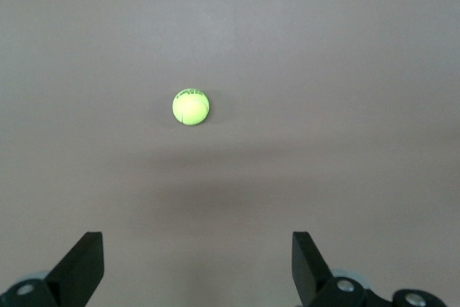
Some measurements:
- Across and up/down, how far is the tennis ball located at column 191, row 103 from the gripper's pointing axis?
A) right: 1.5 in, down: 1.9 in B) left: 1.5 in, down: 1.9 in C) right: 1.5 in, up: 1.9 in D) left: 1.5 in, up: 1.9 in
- D
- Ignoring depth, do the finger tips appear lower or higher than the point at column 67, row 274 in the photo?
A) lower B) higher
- B
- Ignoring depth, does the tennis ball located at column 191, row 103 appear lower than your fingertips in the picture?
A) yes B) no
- B
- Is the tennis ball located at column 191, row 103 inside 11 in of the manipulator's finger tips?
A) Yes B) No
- B
